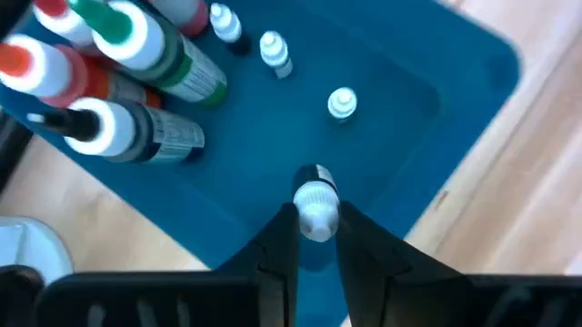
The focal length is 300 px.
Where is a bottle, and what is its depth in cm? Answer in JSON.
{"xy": [138, 40], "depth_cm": 13.4}
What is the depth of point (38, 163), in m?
0.250
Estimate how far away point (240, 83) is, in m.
0.227
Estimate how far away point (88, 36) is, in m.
0.144
